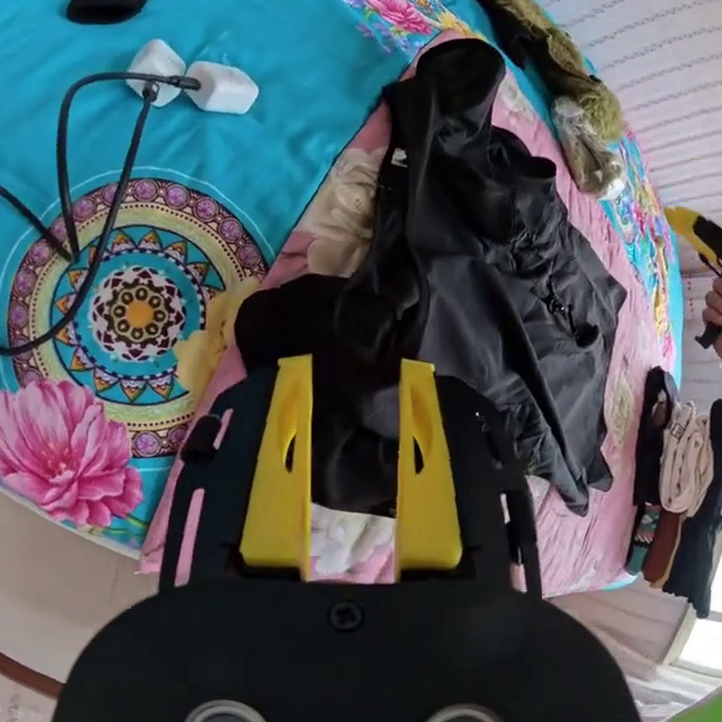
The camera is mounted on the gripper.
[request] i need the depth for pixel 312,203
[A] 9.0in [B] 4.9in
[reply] [A]
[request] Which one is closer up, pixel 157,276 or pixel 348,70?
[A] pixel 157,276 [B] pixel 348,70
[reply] [A]
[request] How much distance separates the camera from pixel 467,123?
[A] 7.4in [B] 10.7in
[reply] [B]
